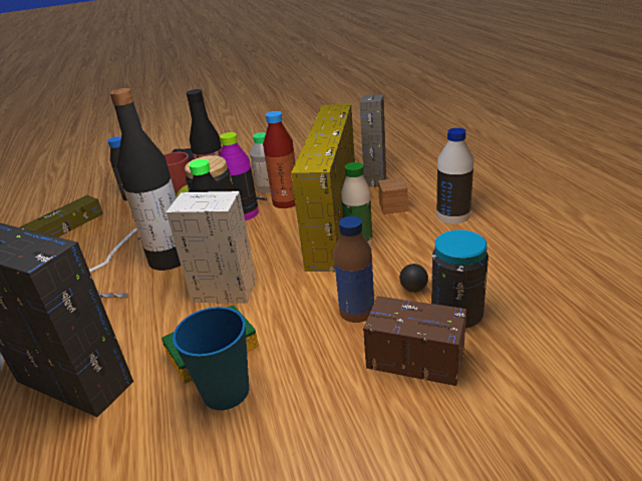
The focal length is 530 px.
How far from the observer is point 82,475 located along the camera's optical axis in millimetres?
589

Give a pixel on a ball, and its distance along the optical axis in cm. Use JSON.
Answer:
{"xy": [413, 278], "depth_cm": 77.9}

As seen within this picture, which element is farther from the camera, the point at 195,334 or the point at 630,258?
the point at 630,258

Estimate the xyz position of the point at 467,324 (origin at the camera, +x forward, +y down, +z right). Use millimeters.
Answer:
(717, 112, 197)

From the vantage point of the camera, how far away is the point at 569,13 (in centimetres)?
234.6

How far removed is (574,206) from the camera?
0.969m

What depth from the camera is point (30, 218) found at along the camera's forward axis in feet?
3.737

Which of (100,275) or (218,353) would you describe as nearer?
(218,353)

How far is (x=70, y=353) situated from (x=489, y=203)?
0.750 m

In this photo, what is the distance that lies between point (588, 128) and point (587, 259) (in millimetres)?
561

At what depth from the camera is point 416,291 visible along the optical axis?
0.790 meters

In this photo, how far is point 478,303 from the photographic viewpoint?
706mm

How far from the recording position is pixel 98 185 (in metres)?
1.252

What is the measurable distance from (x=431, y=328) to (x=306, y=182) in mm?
288

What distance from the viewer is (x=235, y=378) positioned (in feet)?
2.047

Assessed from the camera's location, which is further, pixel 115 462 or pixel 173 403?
pixel 173 403

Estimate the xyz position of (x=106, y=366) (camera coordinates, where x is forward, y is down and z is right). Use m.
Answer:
(0.655, 0.154, -0.263)

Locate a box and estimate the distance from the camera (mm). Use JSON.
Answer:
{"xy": [213, 247], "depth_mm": 771}

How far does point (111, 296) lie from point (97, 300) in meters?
0.251
